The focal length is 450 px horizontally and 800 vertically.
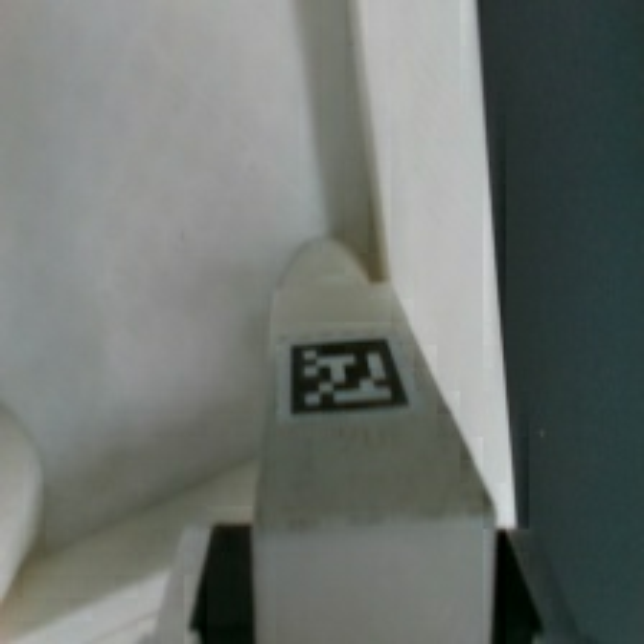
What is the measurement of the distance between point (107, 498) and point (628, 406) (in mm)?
180

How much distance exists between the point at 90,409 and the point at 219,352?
4.3 centimetres

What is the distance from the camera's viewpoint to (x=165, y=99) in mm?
133

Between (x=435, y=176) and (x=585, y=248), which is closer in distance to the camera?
(x=435, y=176)

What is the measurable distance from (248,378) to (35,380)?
6.7cm

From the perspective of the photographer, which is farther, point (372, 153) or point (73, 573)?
point (73, 573)

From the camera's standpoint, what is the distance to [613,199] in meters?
0.147

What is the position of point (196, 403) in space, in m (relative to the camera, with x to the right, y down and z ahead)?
(-0.043, 0.016, 0.149)

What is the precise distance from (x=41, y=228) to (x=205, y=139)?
0.052 m

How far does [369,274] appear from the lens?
5.57 inches

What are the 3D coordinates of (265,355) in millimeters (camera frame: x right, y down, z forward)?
(-20, 7, 148)

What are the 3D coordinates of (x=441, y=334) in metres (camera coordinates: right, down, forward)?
(0.031, 0.003, 0.121)

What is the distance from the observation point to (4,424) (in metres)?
0.145

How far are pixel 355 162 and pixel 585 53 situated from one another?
7.2cm

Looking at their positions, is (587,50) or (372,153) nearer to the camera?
(372,153)

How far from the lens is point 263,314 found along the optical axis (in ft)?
0.476

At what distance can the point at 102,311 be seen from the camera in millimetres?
143

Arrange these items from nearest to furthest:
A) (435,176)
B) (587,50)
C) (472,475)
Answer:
(472,475), (435,176), (587,50)

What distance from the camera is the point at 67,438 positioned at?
0.149m

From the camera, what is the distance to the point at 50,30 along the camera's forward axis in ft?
0.421

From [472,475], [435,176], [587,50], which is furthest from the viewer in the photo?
[587,50]

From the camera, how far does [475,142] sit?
0.113m

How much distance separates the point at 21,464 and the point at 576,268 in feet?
0.600
